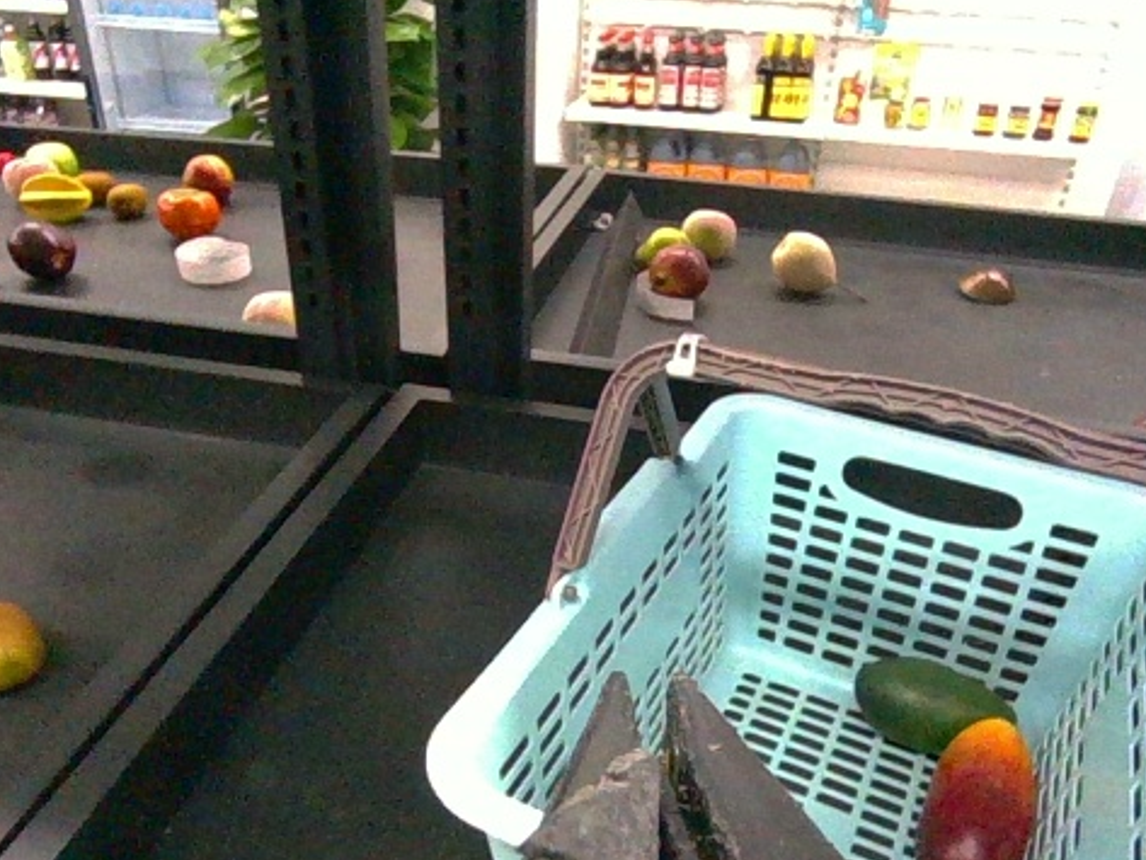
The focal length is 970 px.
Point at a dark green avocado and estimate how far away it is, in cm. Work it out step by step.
Pixel: (931, 698)
Opposite edges: (913, 749), (949, 667)
Span in the image = sqrt((949 - 913)**2 + (749 - 667)**2) = 90 px
Real span ~ 5.6 cm
Distance from the camera = focal length * real span / span in the image = 970 * 5.6 / 90 = 60.4 cm
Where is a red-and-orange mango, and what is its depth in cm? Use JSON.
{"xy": [975, 812], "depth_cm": 51.2}
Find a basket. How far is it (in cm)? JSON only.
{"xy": [1144, 638], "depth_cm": 49.1}
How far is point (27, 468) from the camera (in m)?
0.886
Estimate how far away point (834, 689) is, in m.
0.659
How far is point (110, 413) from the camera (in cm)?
95.3
